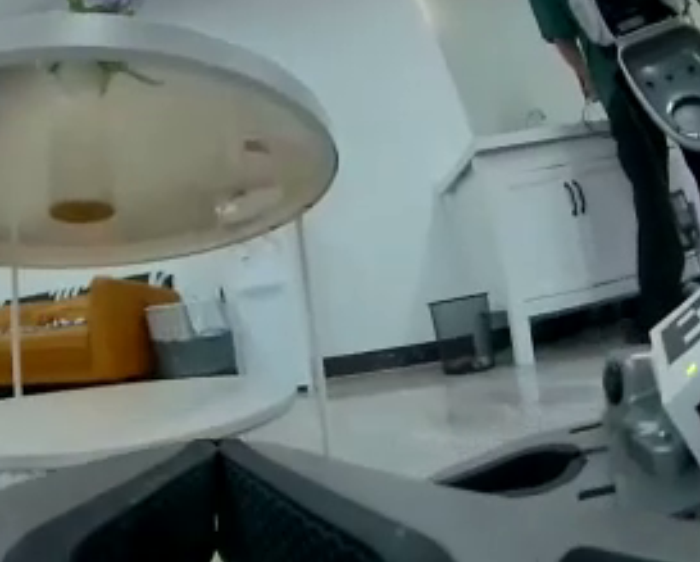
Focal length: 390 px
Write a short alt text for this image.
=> A tilted robot-camera view of a bright room with a white table, a cabinet and a person standing at the right.
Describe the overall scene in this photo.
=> This is a tilted view of a bright room with white walls and a shiny pale floor. A round white table stands on the left with orange furniture behind it, while a white cabinet, a dark wastebasket and a partly visible person are toward the right. Dark gripper parts fill the bottom edge.
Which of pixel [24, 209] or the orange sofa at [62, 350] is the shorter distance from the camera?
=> Pixel [24, 209], I think.
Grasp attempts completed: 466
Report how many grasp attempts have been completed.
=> 466 grasp attempts
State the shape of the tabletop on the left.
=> The tabletop is round.
